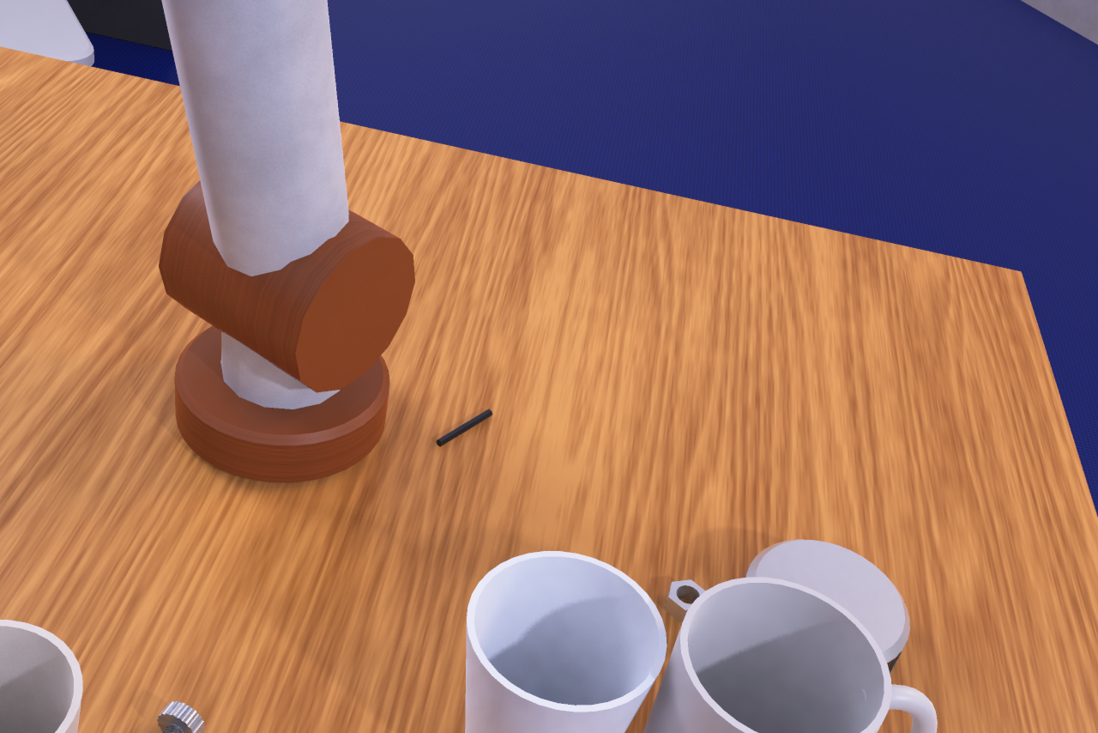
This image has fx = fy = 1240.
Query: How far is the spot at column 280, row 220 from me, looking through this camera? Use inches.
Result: 22.9 inches.
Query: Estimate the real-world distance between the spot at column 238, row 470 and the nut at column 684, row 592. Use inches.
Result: 9.6 inches.
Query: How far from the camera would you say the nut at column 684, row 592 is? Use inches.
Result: 25.7 inches.
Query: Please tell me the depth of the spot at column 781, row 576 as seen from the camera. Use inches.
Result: 24.8 inches.
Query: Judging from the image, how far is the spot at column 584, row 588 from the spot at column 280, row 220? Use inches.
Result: 8.7 inches.
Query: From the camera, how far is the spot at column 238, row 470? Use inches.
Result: 26.1 inches.
